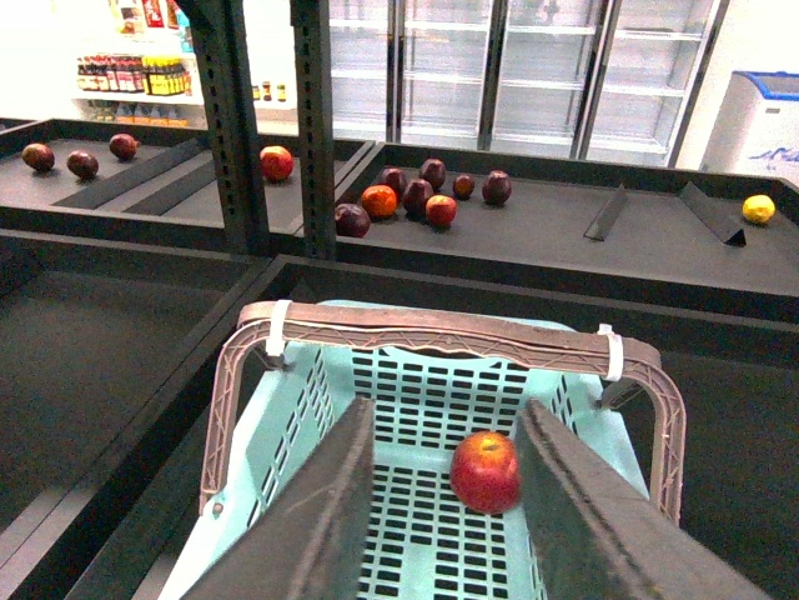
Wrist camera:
Operator: Looking at this frame, how far are the fingertips from the apple in m? Answer in JSON.
Robot: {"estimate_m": 0.445}
